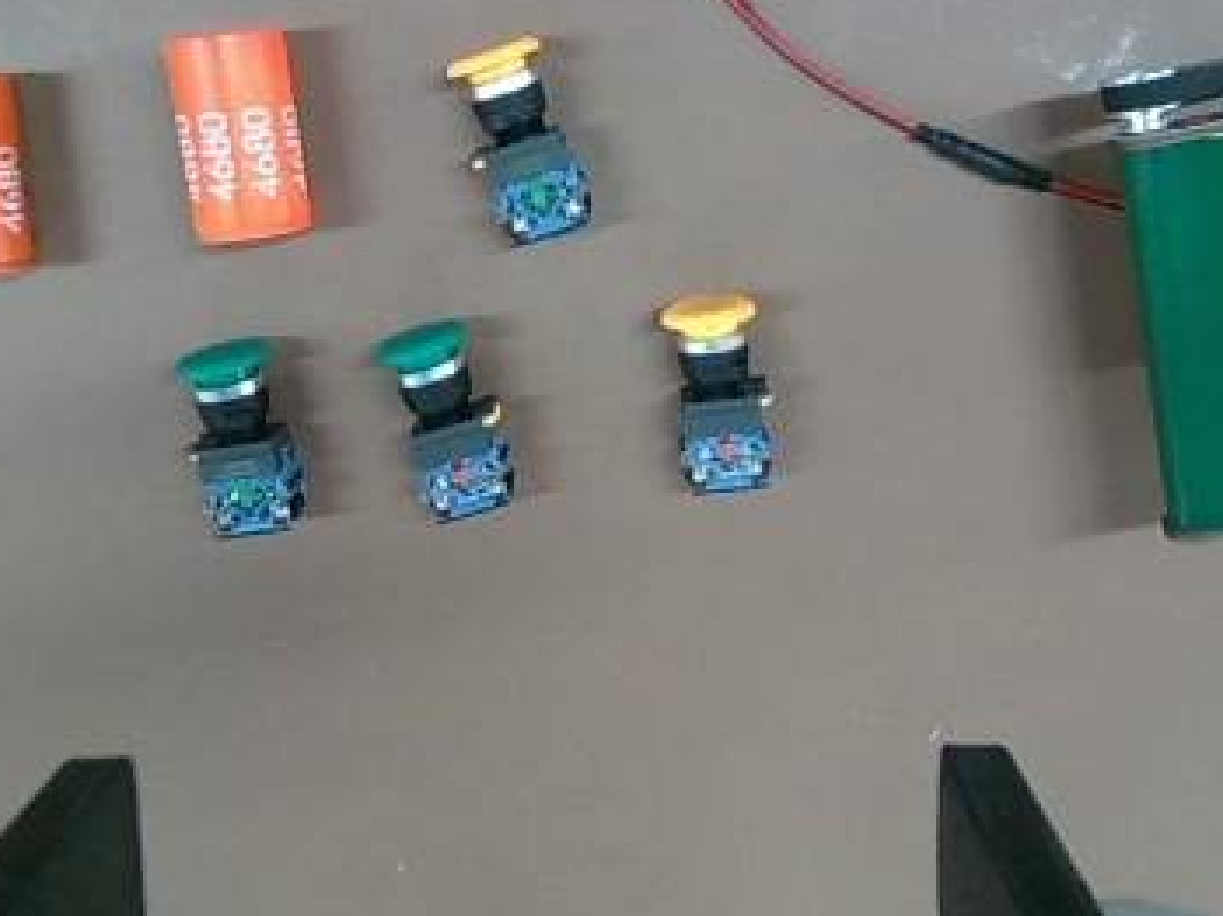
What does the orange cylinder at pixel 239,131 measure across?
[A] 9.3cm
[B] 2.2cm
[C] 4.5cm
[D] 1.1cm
C
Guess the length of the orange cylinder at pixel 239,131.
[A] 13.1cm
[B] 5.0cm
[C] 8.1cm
C
